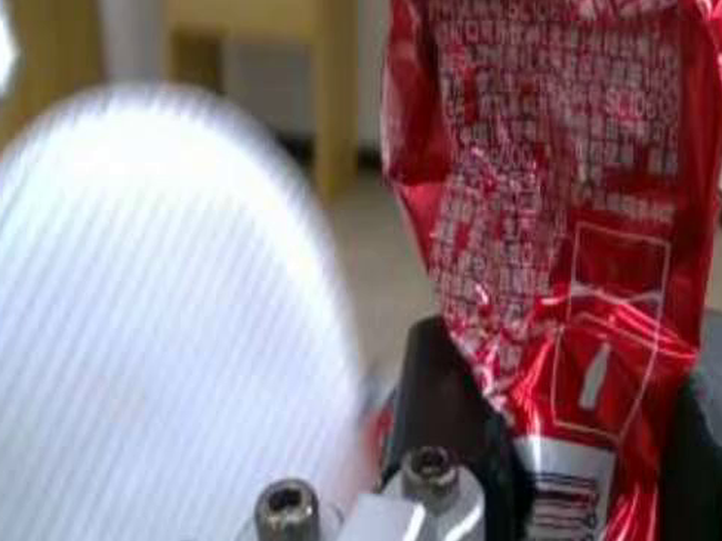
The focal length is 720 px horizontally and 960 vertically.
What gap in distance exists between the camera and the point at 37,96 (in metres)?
1.664

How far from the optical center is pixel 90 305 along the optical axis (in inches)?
8.16

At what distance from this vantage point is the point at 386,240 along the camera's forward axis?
1.381 metres

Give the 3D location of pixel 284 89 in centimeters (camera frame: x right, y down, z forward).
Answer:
(-17.4, -32.7, 183.4)

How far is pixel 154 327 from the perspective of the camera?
0.212 meters

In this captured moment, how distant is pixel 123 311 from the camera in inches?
8.26

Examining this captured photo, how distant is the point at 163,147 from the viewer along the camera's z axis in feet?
0.699

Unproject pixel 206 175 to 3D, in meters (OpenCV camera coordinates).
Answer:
(-0.042, -0.020, 0.216)

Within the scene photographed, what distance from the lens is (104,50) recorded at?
1833mm

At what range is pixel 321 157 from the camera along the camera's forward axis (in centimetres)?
159.2

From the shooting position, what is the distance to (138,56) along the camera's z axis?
196.7 centimetres
